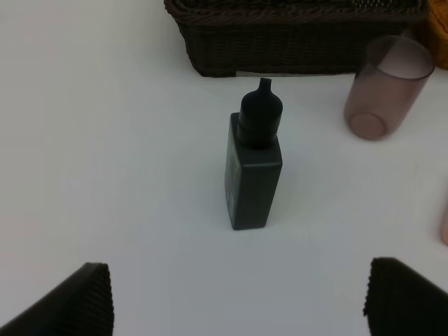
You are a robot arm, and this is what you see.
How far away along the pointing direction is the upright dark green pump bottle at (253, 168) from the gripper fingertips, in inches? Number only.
8
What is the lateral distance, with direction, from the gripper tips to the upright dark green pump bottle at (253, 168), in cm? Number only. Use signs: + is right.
2
